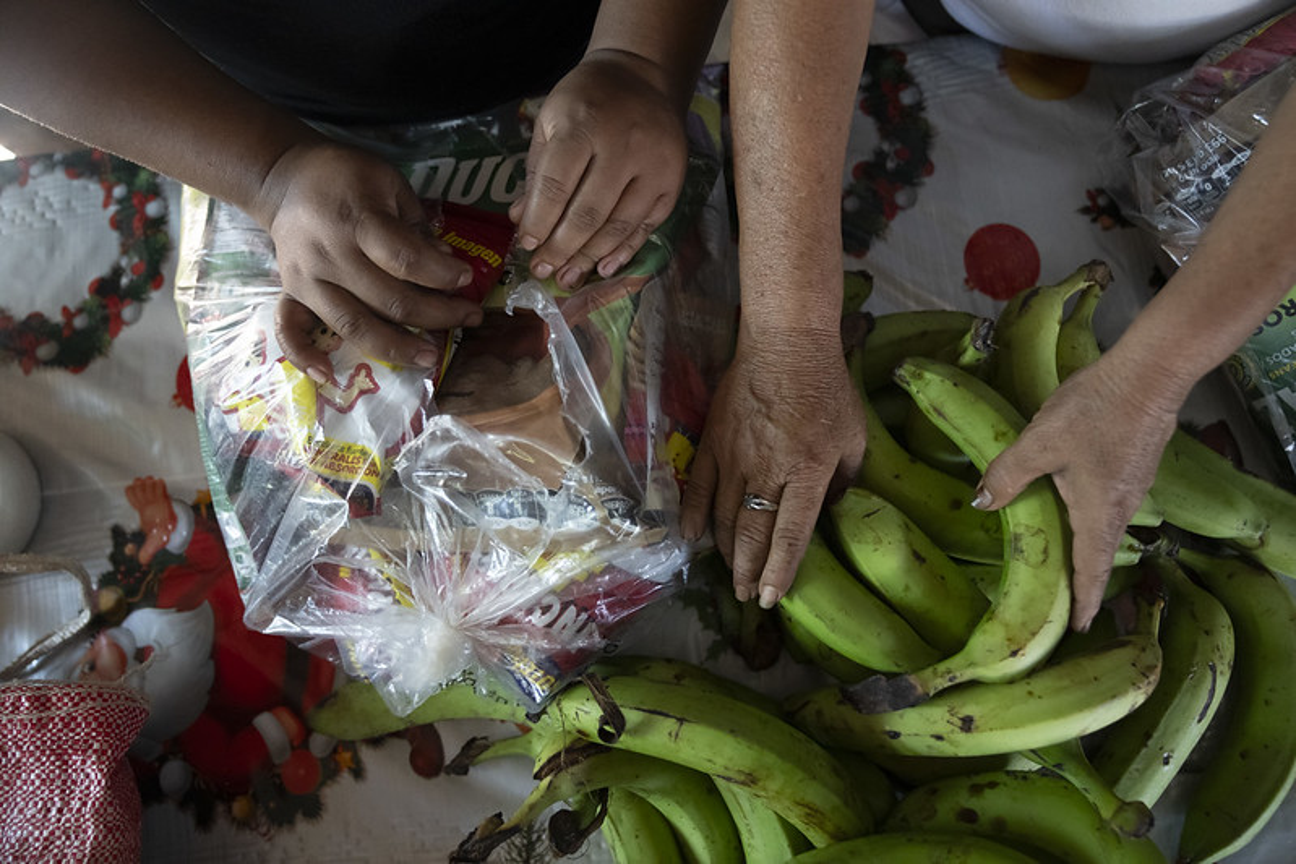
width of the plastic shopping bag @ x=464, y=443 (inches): 16
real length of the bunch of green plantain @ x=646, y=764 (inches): 16
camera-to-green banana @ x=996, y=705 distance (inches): 32
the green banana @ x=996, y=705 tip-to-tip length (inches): 10
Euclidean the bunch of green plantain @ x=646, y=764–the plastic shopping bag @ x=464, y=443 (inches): 11
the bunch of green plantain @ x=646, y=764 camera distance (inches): 36
